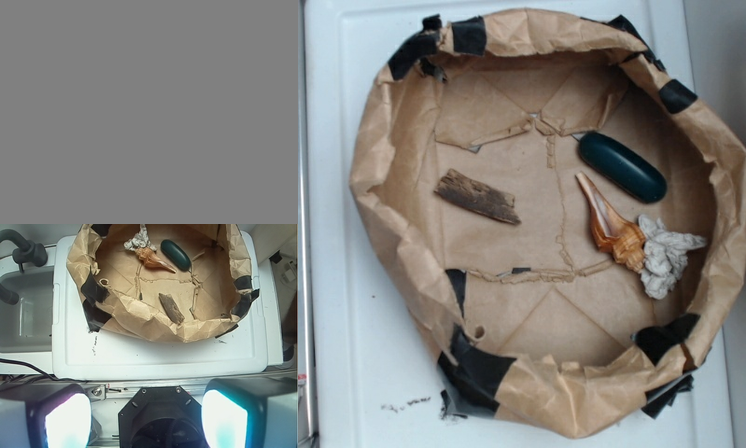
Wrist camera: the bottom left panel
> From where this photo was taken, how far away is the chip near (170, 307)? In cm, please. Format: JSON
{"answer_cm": 28.6}
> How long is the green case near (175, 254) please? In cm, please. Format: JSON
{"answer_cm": 7.7}
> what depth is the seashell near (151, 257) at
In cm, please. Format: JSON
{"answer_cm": 28.4}
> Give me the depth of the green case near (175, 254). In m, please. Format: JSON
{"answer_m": 0.287}
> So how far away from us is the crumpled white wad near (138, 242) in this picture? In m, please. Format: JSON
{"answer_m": 0.278}
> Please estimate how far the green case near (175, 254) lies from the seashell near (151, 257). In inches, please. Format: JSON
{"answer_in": 1.9}
